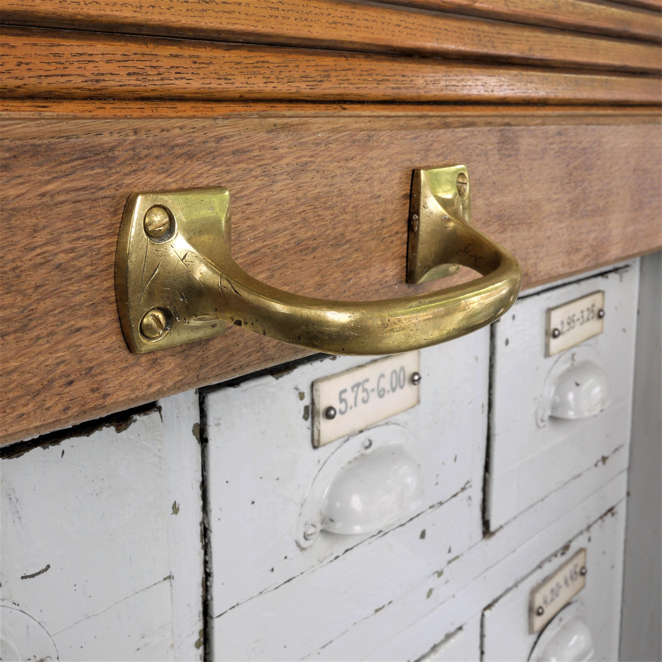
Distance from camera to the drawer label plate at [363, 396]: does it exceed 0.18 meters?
Yes
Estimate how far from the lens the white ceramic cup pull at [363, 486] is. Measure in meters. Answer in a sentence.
It's roughly 0.394 meters from the lens.
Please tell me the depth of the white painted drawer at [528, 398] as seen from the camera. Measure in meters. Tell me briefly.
Roughly 0.499 meters from the viewpoint.
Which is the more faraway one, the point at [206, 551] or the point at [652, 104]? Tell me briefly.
Farther: the point at [652, 104]
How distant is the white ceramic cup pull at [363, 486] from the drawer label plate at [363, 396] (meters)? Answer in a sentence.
The distance is about 0.035 meters.
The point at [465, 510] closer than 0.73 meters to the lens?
Yes
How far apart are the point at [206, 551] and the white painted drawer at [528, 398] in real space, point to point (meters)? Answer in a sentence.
The distance is about 0.200 meters.
